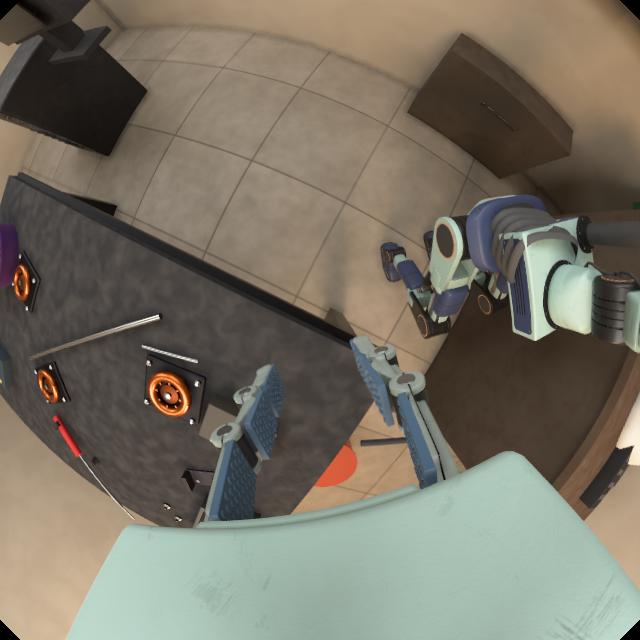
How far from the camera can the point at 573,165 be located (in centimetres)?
74.8

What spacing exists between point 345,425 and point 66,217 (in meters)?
0.92

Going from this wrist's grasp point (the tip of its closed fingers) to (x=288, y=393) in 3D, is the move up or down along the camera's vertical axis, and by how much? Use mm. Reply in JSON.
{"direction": "down", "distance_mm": 122}

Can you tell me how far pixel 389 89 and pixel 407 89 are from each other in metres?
0.11

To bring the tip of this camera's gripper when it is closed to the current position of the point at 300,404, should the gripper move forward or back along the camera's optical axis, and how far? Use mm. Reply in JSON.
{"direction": "forward", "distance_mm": 399}

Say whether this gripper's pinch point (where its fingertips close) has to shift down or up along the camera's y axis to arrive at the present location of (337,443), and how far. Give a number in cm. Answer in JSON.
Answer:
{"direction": "down", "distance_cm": 26.1}

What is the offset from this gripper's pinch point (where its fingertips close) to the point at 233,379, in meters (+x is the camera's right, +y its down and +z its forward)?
(-0.187, 0.092, 0.381)

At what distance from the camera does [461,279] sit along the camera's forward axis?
62.8 centimetres

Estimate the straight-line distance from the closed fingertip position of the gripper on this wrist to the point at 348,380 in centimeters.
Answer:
40.6

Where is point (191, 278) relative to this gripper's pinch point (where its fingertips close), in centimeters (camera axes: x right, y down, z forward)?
(-26.3, -12.4, 33.1)

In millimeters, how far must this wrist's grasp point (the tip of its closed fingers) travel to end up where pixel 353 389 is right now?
418

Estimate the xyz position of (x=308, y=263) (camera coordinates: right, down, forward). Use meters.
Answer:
(-0.053, -0.262, 1.204)

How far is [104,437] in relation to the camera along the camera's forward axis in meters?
0.58

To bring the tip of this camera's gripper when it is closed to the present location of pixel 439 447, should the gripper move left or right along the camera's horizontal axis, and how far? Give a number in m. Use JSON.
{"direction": "right", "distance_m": 0.040}

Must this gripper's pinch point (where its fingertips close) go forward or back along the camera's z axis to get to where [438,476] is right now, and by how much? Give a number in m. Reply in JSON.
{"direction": "back", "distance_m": 0.106}

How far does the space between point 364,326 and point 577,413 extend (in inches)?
39.10

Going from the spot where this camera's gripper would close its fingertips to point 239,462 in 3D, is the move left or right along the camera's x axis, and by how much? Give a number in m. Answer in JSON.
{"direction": "left", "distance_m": 0.032}

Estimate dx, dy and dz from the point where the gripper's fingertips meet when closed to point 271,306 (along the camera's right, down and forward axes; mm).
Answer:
(-101, -67, 385)

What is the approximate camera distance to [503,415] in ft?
2.39

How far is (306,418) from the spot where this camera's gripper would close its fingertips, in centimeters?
44.9
